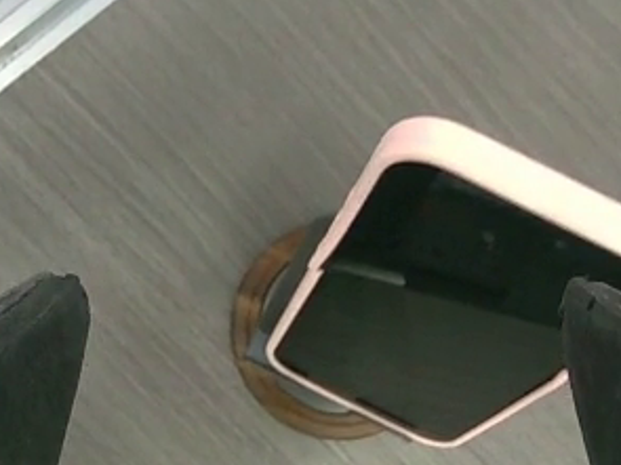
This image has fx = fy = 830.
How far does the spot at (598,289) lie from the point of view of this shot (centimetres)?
13.7 centimetres.

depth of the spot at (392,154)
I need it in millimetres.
174 millimetres.

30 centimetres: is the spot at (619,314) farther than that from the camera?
No.

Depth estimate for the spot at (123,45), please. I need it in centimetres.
36.7 centimetres.

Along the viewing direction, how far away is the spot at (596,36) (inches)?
15.3 inches.

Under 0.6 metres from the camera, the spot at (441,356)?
Yes.

